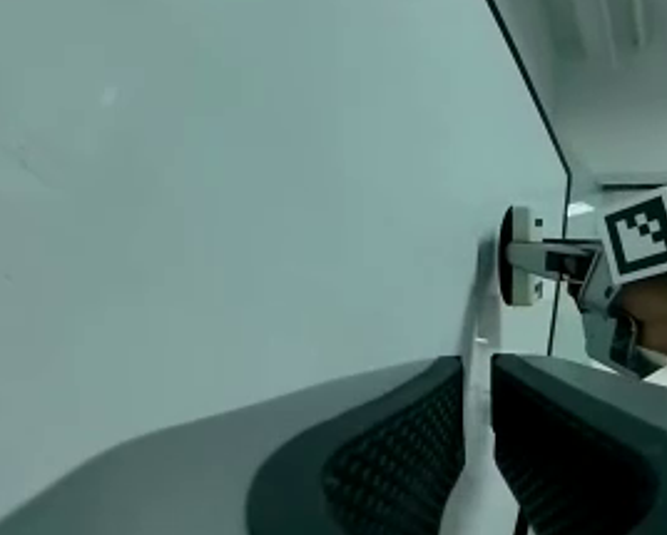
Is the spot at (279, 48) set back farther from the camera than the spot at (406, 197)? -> no
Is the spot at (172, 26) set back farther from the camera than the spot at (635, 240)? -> no
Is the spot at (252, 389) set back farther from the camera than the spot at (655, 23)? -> no
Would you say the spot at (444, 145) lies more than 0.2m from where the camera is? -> yes
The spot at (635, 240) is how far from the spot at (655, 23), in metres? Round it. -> 2.69m
